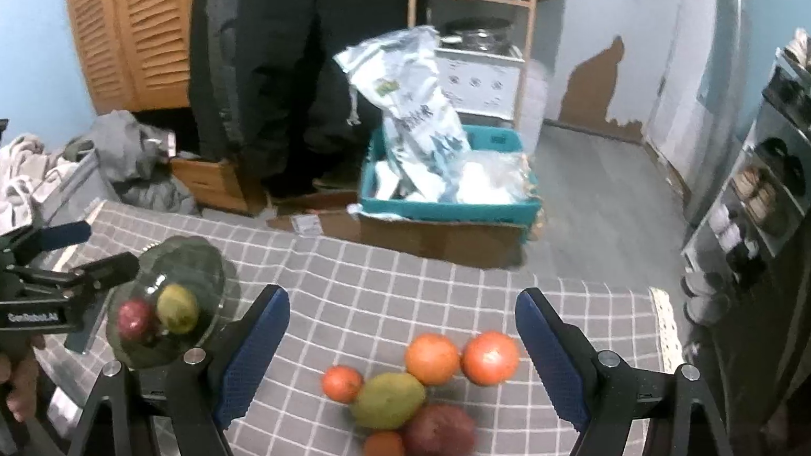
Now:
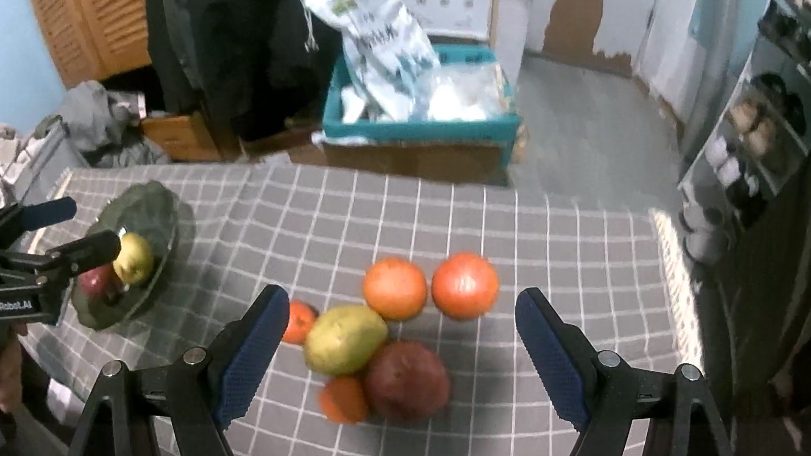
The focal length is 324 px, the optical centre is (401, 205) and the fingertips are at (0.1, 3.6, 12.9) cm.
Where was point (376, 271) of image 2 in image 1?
[418, 346]
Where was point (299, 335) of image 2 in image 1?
[347, 396]
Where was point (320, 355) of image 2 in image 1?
[369, 414]
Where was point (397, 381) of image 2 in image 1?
[435, 436]
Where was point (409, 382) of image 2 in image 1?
[445, 436]
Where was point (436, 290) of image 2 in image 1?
[466, 362]
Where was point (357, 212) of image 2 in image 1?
[397, 290]
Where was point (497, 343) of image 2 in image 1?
[514, 405]
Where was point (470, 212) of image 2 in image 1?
[495, 294]
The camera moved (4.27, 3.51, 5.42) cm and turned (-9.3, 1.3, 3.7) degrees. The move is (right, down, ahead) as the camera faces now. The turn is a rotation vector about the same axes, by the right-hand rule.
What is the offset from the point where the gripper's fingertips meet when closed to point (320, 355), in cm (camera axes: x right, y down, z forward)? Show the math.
Same point in image 1: (369, 414)
Lens distortion: too large to triangulate
Depth: about 24.4 cm
Right of the camera: about -6.8 cm
Down from the camera: about 12.5 cm
Offset = (right, down, depth) - fingertips = (-6.8, 12.5, 24.4) - (0.1, 3.6, 12.9) = (-6.9, 8.9, 11.5) cm
Between the fingers? no
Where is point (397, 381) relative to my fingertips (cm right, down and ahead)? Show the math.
Same point in image 1: (435, 436)
Lens distortion: too large to triangulate
Depth: about 23.0 cm
Right of the camera: about -0.3 cm
Down from the camera: about 13.9 cm
Offset = (right, down, depth) - fingertips = (-0.3, 13.9, 23.0) - (0.1, 3.6, 12.9) = (-0.4, 10.3, 10.1) cm
Between the fingers? no
